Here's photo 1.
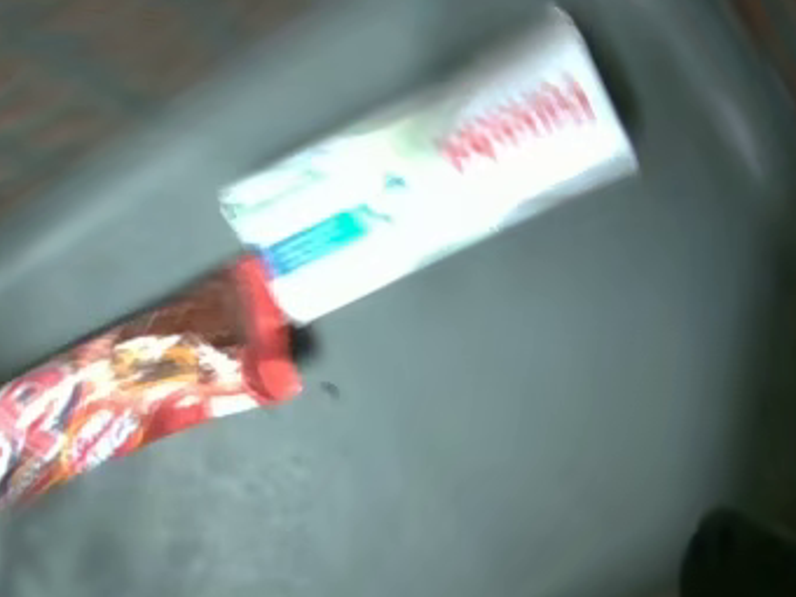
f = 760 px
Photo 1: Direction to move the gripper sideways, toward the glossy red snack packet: left.
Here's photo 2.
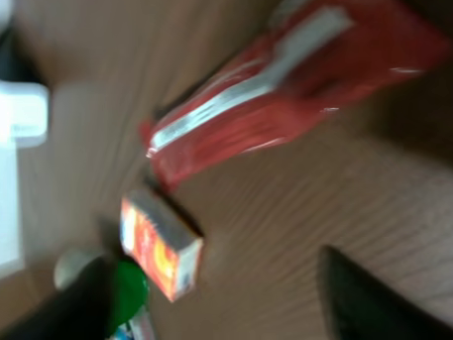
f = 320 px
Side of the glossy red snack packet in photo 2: right.
